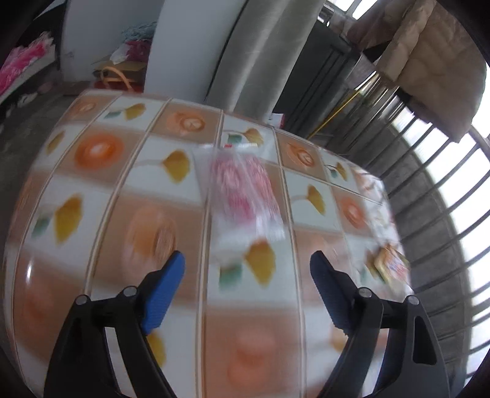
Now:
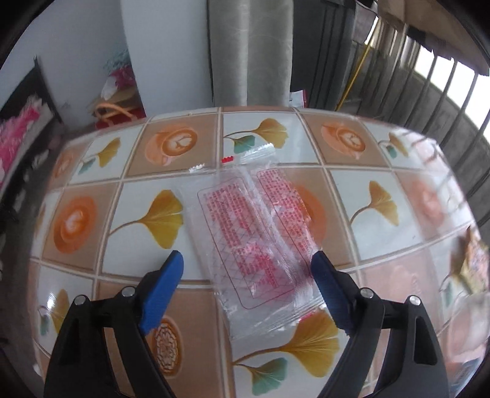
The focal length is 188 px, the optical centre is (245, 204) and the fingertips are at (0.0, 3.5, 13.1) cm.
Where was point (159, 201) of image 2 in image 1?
[175, 154]
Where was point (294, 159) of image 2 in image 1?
[263, 157]
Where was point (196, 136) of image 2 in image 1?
[204, 124]
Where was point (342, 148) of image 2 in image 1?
[296, 160]
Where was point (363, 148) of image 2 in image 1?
[312, 165]
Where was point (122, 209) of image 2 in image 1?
[144, 152]
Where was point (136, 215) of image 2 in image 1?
[157, 159]
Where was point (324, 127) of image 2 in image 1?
[288, 144]
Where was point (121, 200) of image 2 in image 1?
[145, 146]
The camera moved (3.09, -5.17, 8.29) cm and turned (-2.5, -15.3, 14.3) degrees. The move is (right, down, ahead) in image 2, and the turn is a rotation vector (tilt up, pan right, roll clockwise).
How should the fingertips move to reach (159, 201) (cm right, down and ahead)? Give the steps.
Same point in image 1: (175, 154)
Lens distortion: small
Corrected for the turn = (175, 154) rotated by (2.5, 15.3, -14.3) degrees = (217, 161)
Shift in x = 217 − 159 = 58 px
Pixels from centre = 217 − 245 = -28 px
Depth = (focal length × move right − pixels from centre × move ahead) / shift = (188 × 3.09 − (-28) × 8.29) / 58 = (580.92 − (-232.12)) / 58 = 813.04 / 58 = 14.0 cm
Right of the camera ≈ -6.9 cm
Down from the camera ≈ -0.3 cm
From the fingertips = (right, down, depth) − fingertips = (-6.9, -0.3, 14.0) − (0.0, 3.5, 13.1) = (-6.9, -3.8, 0.9) cm
If I closed now, would that point be between the fingertips? no
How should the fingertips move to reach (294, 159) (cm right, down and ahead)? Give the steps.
Same point in image 1: (263, 157)
Lens distortion: small
Corrected for the turn = (263, 157) rotated by (2.5, 15.3, -14.3) degrees = (302, 136)
Shift in y = 136 − 159 = -23 px
Pixels from centre = 136 − 204 = -68 px
Depth = (focal length × move down − pixels from centre × move ahead) / shift = (188 × (-5.17) − (-68) × 8.29) / (-23) = (-971.96 − (-563.72)) / (-23) = -408.24 / (-23) = 17.7 cm
Right of the camera ≈ 4.8 cm
Down from the camera ≈ -4.5 cm
From the fingertips = (right, down, depth) − fingertips = (4.8, -4.5, 17.7) − (0.0, 3.5, 13.1) = (4.8, -8.0, 4.6) cm
If I closed now, would that point be between the fingertips? no
